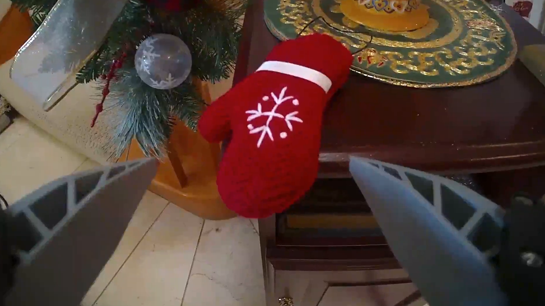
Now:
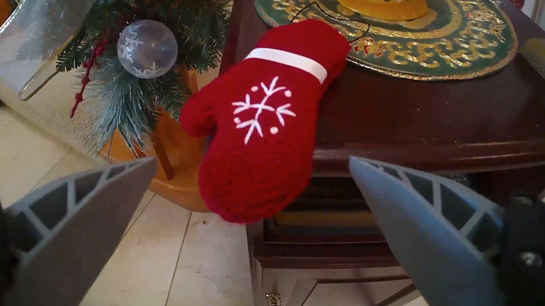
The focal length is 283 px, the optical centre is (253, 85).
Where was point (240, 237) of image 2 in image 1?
[253, 244]
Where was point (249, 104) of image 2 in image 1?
[261, 112]
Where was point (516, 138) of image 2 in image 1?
[512, 140]
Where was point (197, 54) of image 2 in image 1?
[210, 65]
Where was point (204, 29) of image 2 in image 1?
[217, 41]
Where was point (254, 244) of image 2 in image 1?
[267, 246]
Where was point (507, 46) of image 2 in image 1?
[506, 53]
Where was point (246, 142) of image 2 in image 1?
[258, 146]
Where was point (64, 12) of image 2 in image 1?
[84, 27]
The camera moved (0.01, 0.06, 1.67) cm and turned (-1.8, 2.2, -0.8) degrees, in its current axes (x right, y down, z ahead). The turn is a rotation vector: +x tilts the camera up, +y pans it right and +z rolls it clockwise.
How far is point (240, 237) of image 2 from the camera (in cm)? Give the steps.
Same point in image 1: (253, 244)
Lens distortion: too large to triangulate
Depth by eye ≈ 75.2 cm
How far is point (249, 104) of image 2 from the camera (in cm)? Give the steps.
Same point in image 1: (261, 112)
Lens distortion: small
Corrected for the turn = (261, 112) rotated by (1.8, -2.2, 0.8) degrees = (250, 103)
Disparity in x = 250 − 249 = 1 px, too small to triangulate
Depth by eye ≈ 13.8 cm
